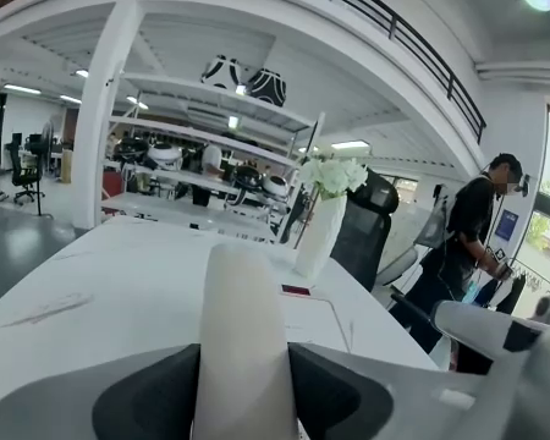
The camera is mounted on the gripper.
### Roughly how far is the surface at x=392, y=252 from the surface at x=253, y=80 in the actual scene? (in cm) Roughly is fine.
Around 367 cm, point to point.

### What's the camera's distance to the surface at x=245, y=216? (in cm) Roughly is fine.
Its depth is about 240 cm.

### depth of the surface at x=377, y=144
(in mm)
It's about 3745 mm away.

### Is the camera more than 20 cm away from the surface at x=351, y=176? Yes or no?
Yes.

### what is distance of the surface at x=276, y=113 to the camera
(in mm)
1615 mm, roughly.

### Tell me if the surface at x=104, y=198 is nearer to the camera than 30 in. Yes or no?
No.

